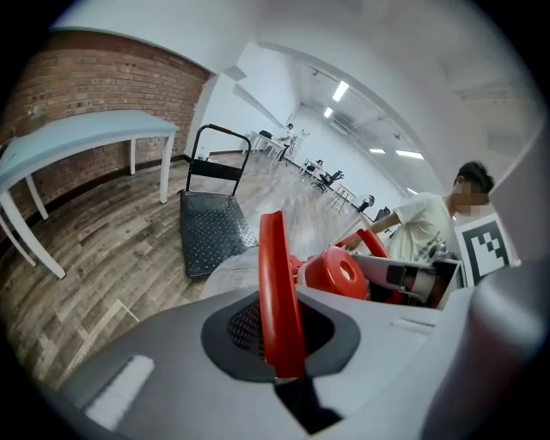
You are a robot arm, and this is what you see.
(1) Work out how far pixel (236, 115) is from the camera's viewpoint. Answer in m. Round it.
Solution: I'd estimate 2.2m.
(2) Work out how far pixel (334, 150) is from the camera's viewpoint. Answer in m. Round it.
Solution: I'd estimate 5.6m.
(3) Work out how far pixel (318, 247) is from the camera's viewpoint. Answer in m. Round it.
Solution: I'd estimate 1.8m.
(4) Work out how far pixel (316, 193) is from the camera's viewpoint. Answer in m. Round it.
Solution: I'd estimate 4.2m.
